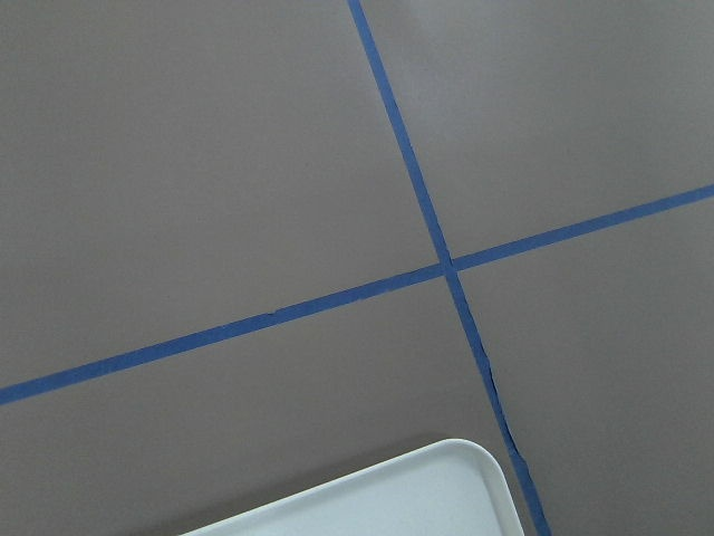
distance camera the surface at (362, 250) I'd say 37.9 centimetres.
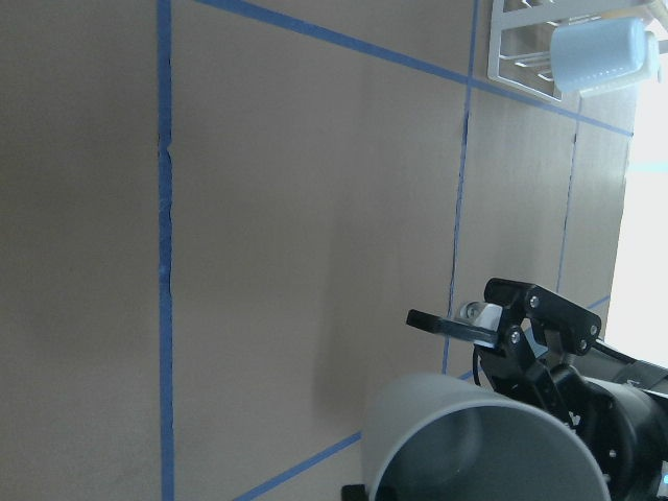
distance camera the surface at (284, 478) I'd say 45.0 centimetres.
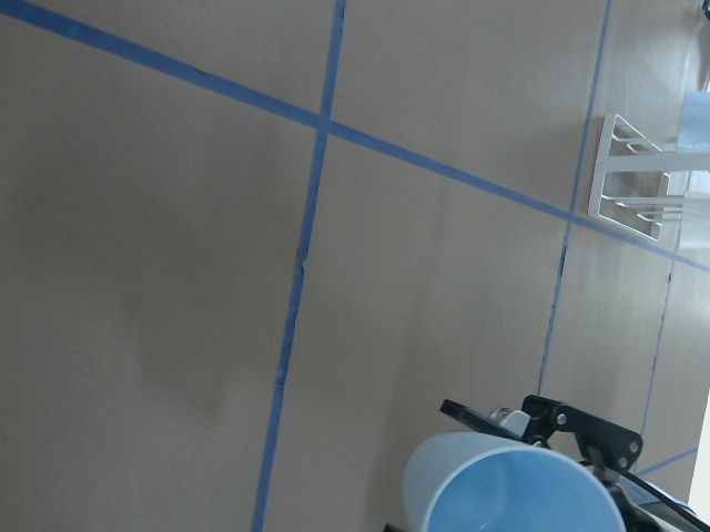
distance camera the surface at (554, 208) I'd say 61.1 centimetres.
